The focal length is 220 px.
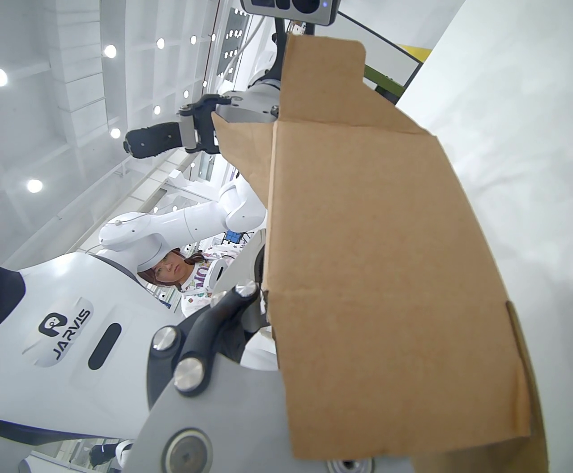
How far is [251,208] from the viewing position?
0.52 m

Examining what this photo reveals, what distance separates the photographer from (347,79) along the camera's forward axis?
91 mm

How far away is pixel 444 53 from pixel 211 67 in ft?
24.78

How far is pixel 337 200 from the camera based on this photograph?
75 mm

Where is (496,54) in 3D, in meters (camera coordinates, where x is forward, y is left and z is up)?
(0.262, -0.306, 0.236)

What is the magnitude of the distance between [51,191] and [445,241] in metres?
5.46

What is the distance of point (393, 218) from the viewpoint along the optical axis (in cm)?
7.3

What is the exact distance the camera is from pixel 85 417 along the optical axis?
266 millimetres

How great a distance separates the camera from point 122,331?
0.34 meters

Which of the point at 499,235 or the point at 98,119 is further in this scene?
the point at 98,119

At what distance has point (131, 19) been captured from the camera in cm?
365.8

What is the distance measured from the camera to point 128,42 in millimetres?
3823

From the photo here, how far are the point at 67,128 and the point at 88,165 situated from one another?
726 mm

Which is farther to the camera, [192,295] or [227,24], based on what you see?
[227,24]

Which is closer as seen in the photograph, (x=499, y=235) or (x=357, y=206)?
(x=357, y=206)

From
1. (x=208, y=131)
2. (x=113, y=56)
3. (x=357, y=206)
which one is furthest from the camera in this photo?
(x=113, y=56)

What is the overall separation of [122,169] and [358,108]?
6068mm

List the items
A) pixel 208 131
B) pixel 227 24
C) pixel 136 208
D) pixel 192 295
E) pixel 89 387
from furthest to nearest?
pixel 227 24 → pixel 136 208 → pixel 192 295 → pixel 89 387 → pixel 208 131

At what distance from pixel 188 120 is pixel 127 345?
0.38 m

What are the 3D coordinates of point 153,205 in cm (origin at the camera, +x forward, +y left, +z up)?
(540.2, 325.9, 44.2)

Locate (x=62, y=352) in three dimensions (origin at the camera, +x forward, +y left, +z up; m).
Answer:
(0.262, 0.299, -0.179)

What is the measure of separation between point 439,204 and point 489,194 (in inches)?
9.56

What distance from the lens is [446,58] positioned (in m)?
0.36
